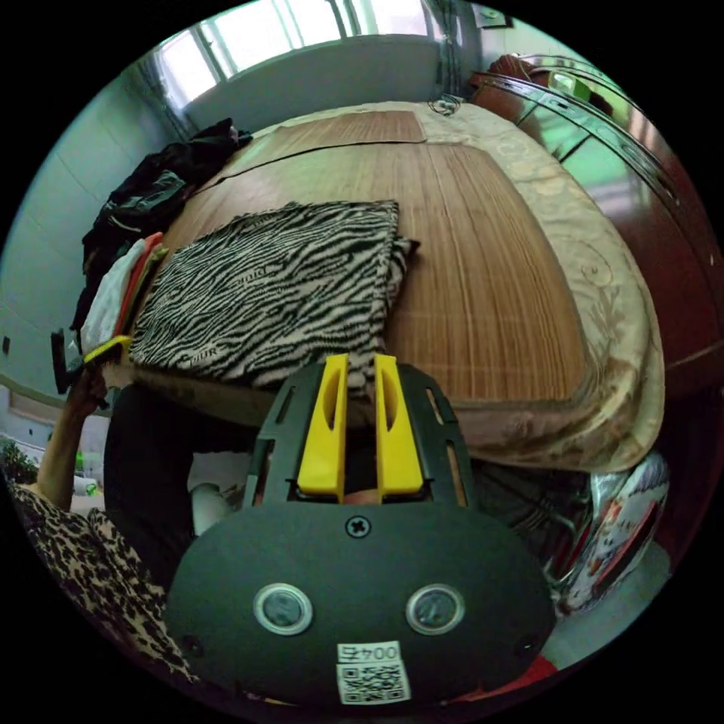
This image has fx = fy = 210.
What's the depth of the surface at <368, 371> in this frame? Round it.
22 cm
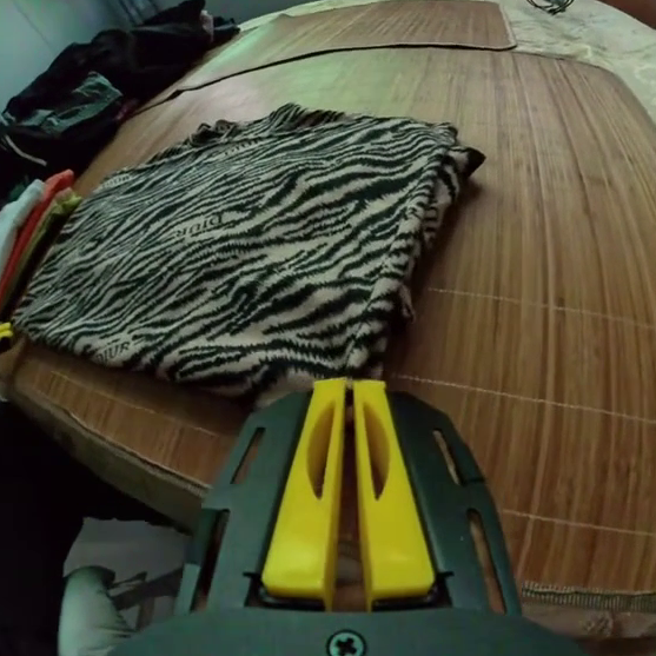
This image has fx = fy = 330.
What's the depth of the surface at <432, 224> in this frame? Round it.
24 cm
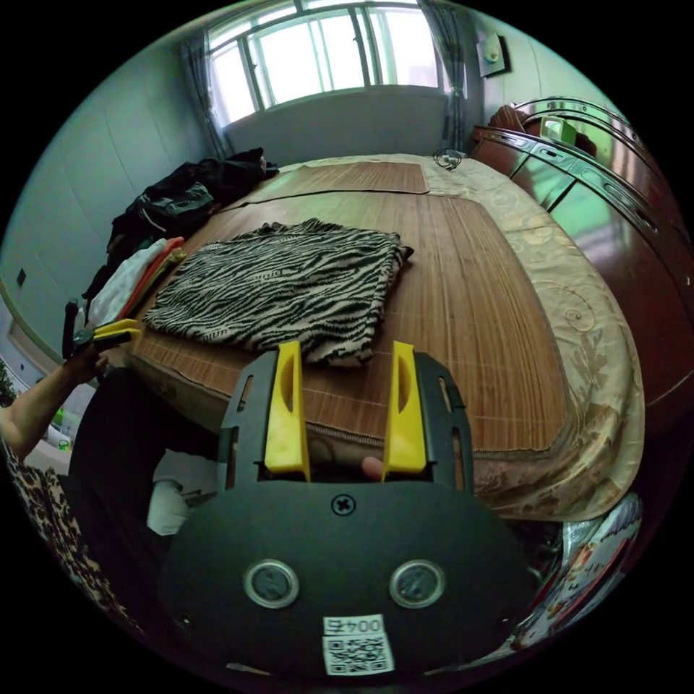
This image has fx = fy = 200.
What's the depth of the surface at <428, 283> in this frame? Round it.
32 cm
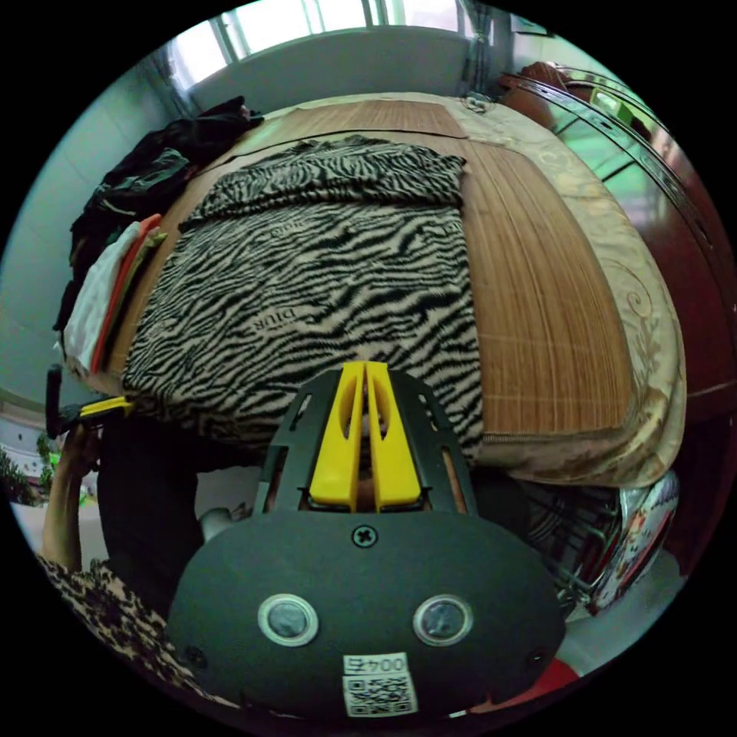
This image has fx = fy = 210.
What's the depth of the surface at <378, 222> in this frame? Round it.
25 cm
